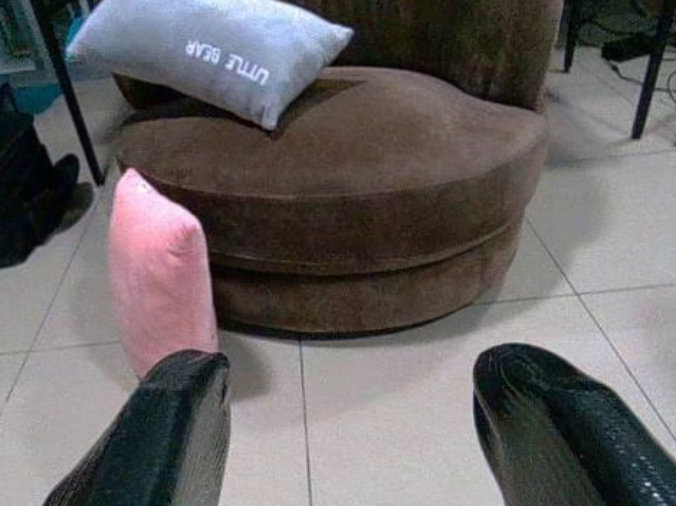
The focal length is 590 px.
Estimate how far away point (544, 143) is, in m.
0.980
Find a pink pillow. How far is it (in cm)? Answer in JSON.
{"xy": [157, 246], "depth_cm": 82.3}
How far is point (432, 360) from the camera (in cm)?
103.3
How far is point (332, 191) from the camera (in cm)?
86.6
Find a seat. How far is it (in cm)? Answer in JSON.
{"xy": [368, 216], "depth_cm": 88.2}
